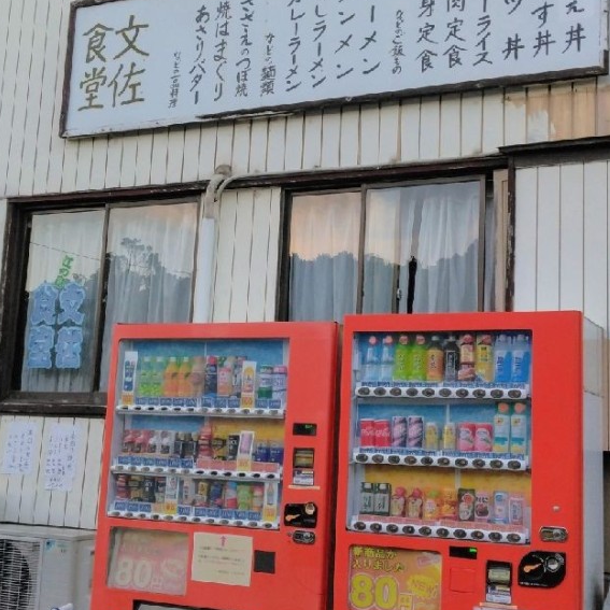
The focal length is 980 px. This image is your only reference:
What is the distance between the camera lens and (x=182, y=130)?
790 cm

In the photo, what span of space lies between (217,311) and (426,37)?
2.53 meters

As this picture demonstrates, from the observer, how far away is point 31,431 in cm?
806

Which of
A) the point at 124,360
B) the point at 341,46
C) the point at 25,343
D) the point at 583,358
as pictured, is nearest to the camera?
the point at 583,358

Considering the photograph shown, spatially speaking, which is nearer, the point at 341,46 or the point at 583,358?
the point at 583,358

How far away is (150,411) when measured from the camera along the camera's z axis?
5.92 m

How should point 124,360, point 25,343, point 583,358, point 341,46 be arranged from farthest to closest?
point 25,343, point 341,46, point 124,360, point 583,358

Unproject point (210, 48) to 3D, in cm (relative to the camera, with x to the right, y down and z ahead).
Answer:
(-76, -206, 783)

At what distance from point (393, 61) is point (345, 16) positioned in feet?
1.96

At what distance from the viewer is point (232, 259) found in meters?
7.49

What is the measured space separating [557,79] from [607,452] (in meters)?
2.44

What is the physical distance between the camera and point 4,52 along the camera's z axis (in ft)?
29.5

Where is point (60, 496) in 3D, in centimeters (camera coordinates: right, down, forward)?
(-194, 152, 776)

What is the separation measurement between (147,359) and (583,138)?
3.02 metres

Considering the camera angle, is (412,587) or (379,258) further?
(379,258)

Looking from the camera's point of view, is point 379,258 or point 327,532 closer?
point 327,532

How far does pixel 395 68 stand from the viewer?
22.8 ft

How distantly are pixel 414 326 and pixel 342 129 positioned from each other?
2.40 metres

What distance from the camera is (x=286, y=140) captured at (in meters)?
7.41

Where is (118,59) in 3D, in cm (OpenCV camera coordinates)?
(-158, -209, 828)

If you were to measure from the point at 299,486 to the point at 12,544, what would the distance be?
2704mm

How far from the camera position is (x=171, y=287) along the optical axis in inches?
310

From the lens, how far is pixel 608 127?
6.18 meters
